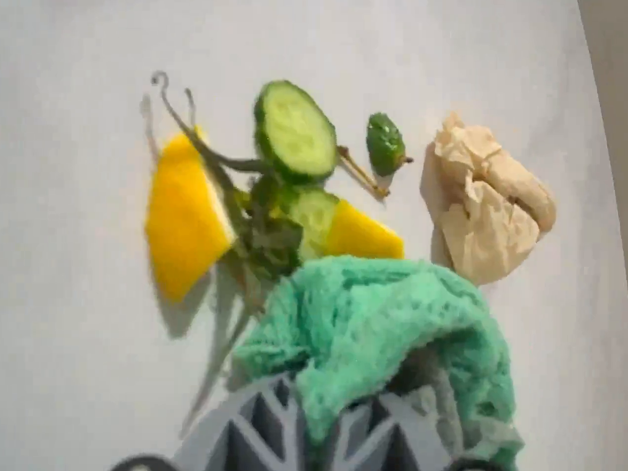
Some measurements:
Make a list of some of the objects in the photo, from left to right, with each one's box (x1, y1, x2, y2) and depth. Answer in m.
yellow lemon peel: [145, 134, 237, 303], 0.092 m
cucumber slice: [254, 81, 338, 183], 0.128 m
cucumber slice: [283, 187, 339, 263], 0.121 m
yellow lemon peel: [324, 200, 404, 259], 0.127 m
small green leaf: [366, 112, 411, 176], 0.161 m
crumpled beige paper: [434, 112, 556, 285], 0.178 m

